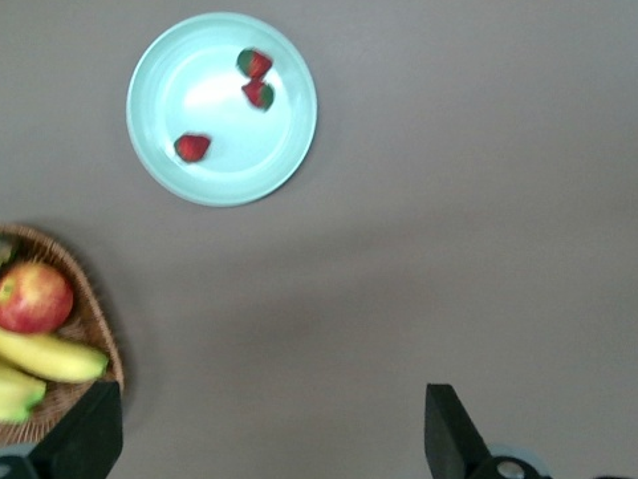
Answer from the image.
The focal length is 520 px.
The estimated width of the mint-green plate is 198 mm.
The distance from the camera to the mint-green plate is 551 mm.
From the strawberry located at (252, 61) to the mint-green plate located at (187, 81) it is 78 mm.
